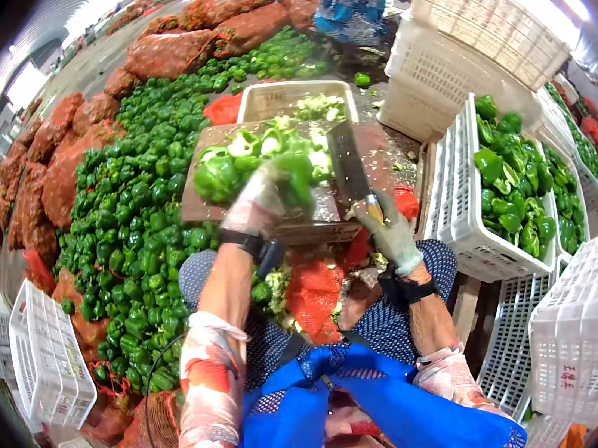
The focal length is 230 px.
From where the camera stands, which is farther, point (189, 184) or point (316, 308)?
point (316, 308)

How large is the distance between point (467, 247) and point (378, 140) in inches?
14.48

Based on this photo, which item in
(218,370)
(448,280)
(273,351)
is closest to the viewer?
(218,370)

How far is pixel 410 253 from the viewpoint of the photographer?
317mm

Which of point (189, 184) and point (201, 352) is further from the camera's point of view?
point (189, 184)

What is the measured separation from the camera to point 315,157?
52.0 cm

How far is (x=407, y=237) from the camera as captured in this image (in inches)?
12.81

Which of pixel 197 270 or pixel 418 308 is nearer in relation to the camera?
pixel 418 308

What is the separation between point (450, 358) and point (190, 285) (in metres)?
0.445

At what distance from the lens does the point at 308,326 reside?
620 mm

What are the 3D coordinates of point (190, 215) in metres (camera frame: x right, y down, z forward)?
(-0.267, -0.023, 0.524)

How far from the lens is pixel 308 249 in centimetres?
74.3

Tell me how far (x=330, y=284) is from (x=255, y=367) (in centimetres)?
37.1

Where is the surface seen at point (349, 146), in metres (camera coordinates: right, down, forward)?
(0.089, -0.139, 0.389)

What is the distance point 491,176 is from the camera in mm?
384

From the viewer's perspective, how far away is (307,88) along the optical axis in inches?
28.40

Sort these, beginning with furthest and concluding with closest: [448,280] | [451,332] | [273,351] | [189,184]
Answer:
[189,184]
[273,351]
[448,280]
[451,332]

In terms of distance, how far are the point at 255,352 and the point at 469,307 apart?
0.664 m

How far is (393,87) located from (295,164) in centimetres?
71.3

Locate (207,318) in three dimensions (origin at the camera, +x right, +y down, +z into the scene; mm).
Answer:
(-119, 120, 261)

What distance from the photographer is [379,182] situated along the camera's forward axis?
535mm

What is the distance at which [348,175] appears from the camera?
1.350ft

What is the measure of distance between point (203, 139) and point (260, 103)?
281 mm
